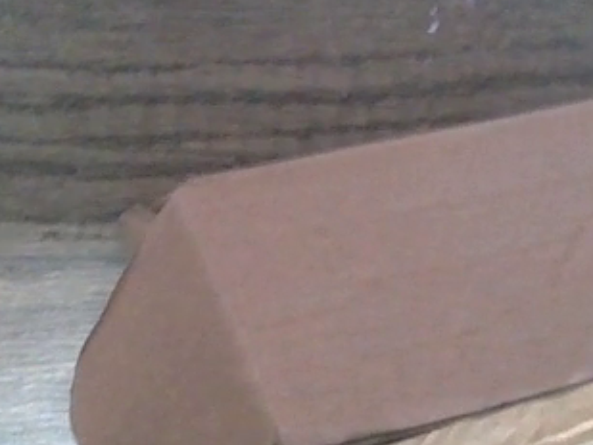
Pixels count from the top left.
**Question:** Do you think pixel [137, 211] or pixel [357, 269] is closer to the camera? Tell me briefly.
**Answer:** Pixel [357, 269], by the look of it.

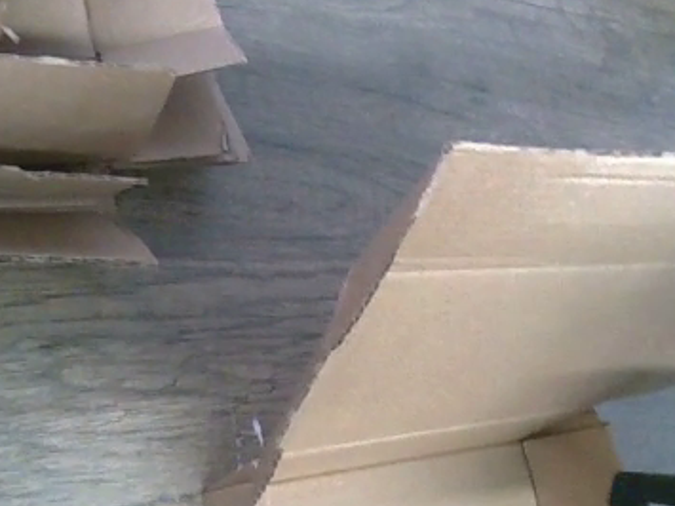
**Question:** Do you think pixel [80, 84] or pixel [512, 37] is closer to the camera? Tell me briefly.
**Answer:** Pixel [80, 84], by the look of it.

